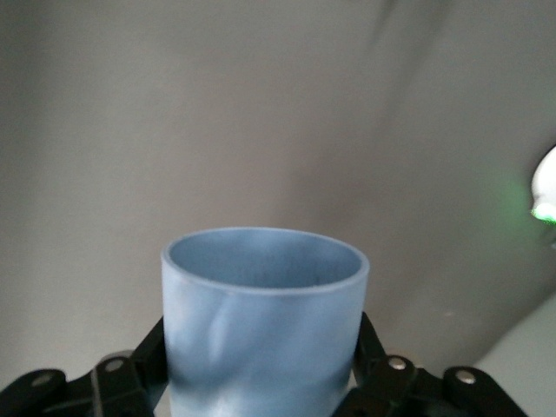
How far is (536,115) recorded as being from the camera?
50.2 centimetres

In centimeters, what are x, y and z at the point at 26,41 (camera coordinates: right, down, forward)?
(-32.5, -21.6, 42.7)

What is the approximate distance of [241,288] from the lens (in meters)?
0.10

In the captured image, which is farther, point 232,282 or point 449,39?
point 449,39

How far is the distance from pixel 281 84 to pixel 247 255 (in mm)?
350

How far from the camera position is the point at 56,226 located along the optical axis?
22.80 inches

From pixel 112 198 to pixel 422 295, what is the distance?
2.054ft

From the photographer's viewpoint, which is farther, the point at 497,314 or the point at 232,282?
the point at 497,314

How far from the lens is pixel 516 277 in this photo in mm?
681

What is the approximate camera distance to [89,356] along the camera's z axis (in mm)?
776

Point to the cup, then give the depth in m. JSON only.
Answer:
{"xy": [265, 313], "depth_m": 0.100}

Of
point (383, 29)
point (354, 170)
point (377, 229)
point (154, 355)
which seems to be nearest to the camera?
point (154, 355)

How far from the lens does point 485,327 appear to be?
76.4 cm

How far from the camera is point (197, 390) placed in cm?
11.3

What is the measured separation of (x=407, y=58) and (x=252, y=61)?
21.1 centimetres

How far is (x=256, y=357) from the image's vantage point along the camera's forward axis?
0.342ft

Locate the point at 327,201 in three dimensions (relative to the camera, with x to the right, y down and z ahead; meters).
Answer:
(0.079, -0.015, 0.570)

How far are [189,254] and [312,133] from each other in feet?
1.27
